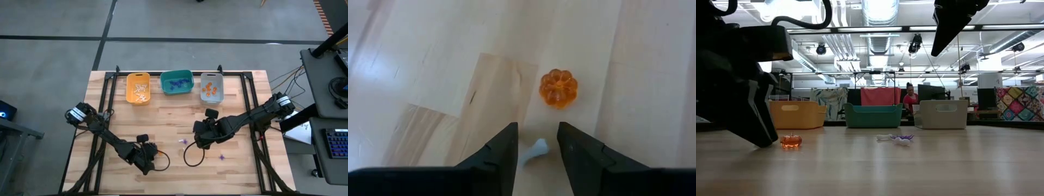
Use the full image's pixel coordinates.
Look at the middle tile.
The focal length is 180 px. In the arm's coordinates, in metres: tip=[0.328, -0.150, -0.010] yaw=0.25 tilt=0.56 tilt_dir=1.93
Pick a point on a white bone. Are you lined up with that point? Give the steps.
White bone: pixel (535, 152)
Spot straight below the gripper: (540, 130)
Gap right in the image ≈ -0.003 m
Gap up in the image ≈ -0.013 m
Image right, in the arm's axes = (cos(yaw), sin(yaw)) = (cos(0.25), sin(0.25)) = (0.969, 0.247)
Image up, in the arm's axes = (-sin(yaw), cos(yaw)) = (-0.247, 0.969)
Move = gap right * image right + gap up * image up = -0.003 * (0.969, 0.247) + (-0.013) * (-0.247, 0.969) = (0.000, -0.013) m
Target = tip + move = (0.328, -0.150) + (0.000, -0.013) = (0.328, -0.163) m
Distance to move = sqrt(0.000^2 + (-0.013)^2) = 0.013 m
Lined up (within 0.02 m)? 0.013 < 0.02, so yes
